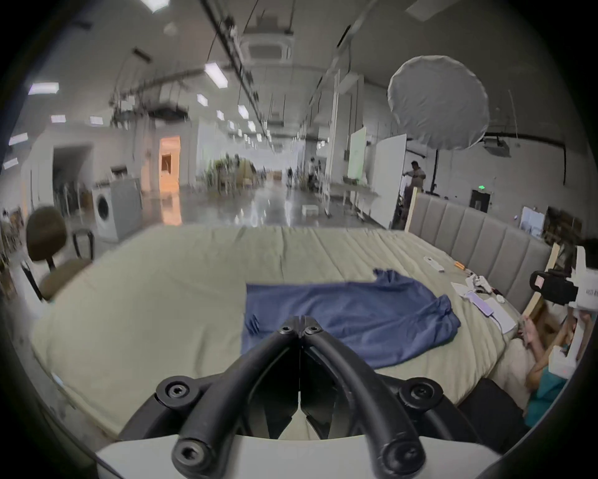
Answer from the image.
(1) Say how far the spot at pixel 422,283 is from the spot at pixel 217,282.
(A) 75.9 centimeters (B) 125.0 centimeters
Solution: (A)
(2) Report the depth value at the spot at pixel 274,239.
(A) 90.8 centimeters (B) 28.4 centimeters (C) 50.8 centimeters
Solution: (A)
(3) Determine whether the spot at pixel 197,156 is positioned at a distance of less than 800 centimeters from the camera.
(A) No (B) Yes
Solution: (B)
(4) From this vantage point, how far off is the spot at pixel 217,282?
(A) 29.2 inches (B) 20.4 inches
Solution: (B)
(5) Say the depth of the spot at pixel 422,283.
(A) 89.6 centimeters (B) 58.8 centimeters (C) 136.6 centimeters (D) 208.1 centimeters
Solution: (B)
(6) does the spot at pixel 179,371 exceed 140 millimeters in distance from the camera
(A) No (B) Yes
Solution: (B)
